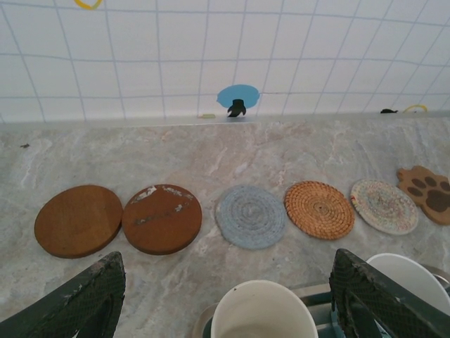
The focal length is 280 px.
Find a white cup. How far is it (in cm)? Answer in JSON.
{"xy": [261, 309], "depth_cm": 25.9}
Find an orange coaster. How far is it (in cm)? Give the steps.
Location: (318, 208)
Edge pixels: (284, 198), (354, 221)
Span in the image = √((354 − 284)² + (221 − 198)²) = 74 px
Physical span ≈ 10.8 cm
Distance from the camera = focal length × physical span ÷ span in the image = 280 × 10.8 ÷ 74 = 40.9 cm
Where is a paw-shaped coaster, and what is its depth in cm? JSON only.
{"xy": [427, 188], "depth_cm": 47.5}
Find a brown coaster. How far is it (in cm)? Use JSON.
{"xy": [79, 221], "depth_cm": 36.2}
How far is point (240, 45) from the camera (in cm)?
49.7
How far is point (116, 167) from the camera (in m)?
0.45
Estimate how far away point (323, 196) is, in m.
0.44
